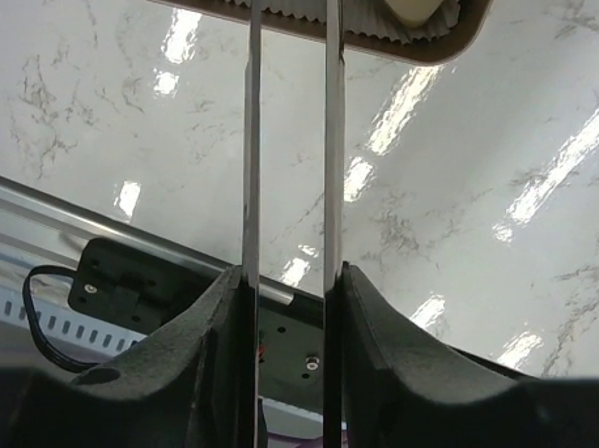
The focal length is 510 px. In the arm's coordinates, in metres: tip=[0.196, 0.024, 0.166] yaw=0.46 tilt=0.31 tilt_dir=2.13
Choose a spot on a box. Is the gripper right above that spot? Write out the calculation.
Box: at (459, 38)
Going straight down, the gripper lands at: (303, 88)
Offset right in the picture ~ 0.067 m
Offset up in the picture ~ 0.041 m
Picture right, in the arm's axes = (cos(yaw), sin(yaw)) = (cos(0.46), sin(0.46)) = (0.896, 0.444)
Picture up, in the arm's axes = (-sin(yaw), cos(yaw)) = (-0.444, 0.896)
Move = offset right * picture right + offset up * picture up = 0.067 * (0.896, 0.444) + 0.041 * (-0.444, 0.896) = (0.042, 0.066) m
Goal = tip + move = (0.196, 0.024) + (0.042, 0.066) = (0.238, 0.090) m
Distance to move = sqrt(0.042**2 + 0.066**2) = 0.078 m
Lined up (within 0.02 m)? 0.078 >= 0.02, so no
